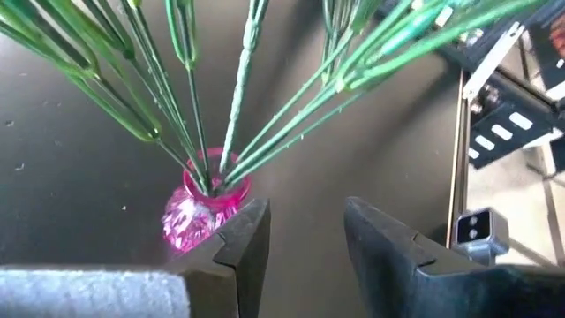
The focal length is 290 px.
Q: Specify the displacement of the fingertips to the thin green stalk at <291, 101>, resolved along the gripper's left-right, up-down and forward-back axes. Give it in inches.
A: left: 0, up: 0 and forward: 10
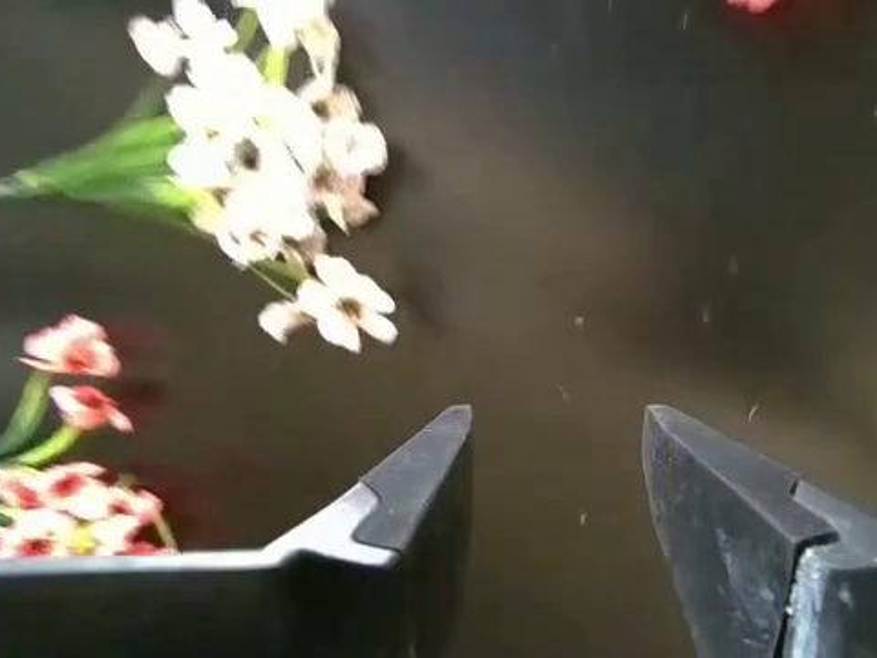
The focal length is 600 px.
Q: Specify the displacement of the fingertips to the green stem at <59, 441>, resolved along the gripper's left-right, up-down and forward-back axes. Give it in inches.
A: left: 10, down: 5 and forward: 7
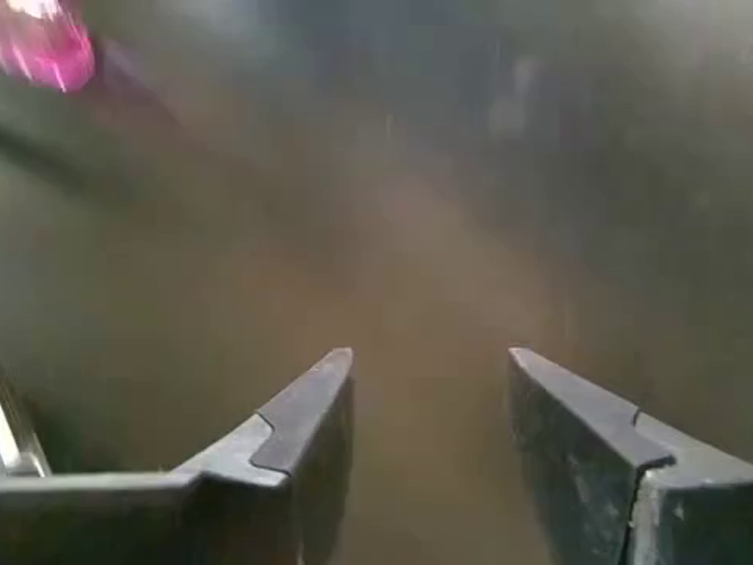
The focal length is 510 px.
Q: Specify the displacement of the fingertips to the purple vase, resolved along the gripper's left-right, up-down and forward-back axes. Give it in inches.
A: left: 10, up: 4 and forward: 11
